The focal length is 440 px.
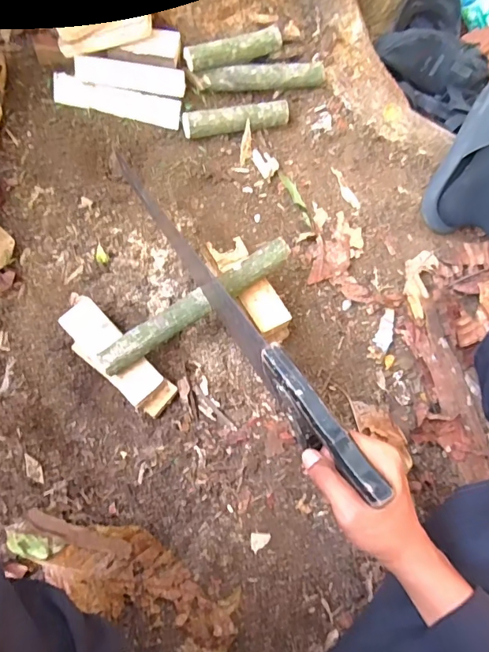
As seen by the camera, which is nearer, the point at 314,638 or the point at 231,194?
the point at 314,638

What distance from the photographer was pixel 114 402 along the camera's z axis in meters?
0.609

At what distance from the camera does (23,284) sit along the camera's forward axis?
637 mm

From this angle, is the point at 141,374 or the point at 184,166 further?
the point at 184,166

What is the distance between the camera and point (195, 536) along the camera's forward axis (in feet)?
1.841

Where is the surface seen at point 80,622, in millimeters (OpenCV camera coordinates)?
(-136, 246, 368)

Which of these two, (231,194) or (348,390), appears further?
(231,194)

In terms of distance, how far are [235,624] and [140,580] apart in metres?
0.125

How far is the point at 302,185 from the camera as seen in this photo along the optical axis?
73.5 centimetres

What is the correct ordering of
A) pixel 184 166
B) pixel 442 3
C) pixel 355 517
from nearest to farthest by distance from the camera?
pixel 355 517, pixel 184 166, pixel 442 3

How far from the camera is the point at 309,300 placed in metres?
0.680

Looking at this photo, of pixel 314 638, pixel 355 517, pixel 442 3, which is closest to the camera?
pixel 355 517

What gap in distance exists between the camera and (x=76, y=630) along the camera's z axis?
35.7cm

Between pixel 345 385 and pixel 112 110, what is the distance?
0.550 m

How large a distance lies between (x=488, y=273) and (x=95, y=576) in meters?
0.752

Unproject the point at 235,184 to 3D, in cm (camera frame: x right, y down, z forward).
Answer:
(-1.4, -22.6, 70.6)

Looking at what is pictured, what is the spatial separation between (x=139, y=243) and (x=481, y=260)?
57.7 cm

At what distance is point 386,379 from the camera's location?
2.158 ft

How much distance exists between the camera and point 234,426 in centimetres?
60.8

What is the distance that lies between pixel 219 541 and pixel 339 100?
72.0 cm

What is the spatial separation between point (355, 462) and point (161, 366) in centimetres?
31.1

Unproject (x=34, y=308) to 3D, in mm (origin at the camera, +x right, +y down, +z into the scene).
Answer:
(-300, -25, 633)

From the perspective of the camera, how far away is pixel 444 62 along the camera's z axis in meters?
0.853
